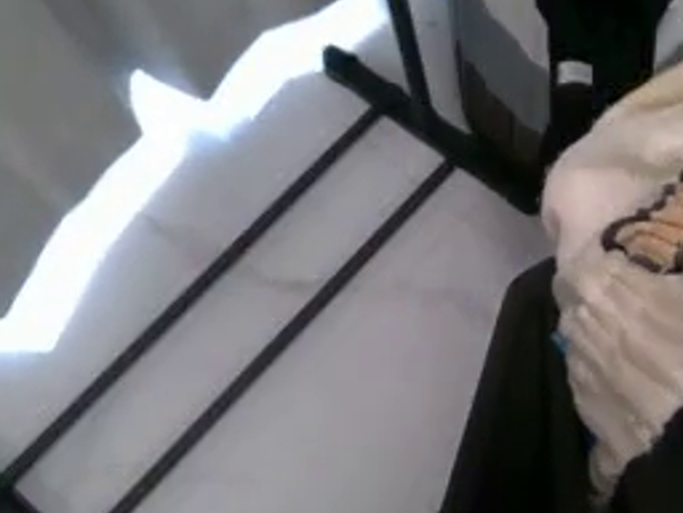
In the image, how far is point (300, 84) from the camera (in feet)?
4.283

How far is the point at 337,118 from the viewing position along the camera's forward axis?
1.270 m

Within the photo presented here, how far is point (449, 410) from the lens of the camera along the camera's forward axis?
104.5cm

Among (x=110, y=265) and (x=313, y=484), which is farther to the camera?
(x=110, y=265)

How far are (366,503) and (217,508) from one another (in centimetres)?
17.5

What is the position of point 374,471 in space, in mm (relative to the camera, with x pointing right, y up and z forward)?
(41, -255, 1029)

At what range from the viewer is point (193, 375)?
1.133 meters

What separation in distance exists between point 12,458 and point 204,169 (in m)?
0.443

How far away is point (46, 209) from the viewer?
4.107 ft

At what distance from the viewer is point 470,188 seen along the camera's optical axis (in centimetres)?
117.5

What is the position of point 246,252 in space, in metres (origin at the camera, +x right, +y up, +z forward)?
(-0.119, 0.003, 1.200)

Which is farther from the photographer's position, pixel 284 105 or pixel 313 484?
pixel 284 105

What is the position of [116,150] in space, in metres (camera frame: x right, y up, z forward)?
(-0.300, 0.142, 1.284)

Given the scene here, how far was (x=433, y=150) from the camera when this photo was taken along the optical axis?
1214 millimetres

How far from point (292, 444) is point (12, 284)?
445mm

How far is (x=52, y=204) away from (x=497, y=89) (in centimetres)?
61.5

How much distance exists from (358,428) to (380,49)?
56.3 centimetres

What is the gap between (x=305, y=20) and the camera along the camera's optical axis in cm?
134.2

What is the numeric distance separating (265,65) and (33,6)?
329 mm

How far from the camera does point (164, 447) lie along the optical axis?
1.096 meters
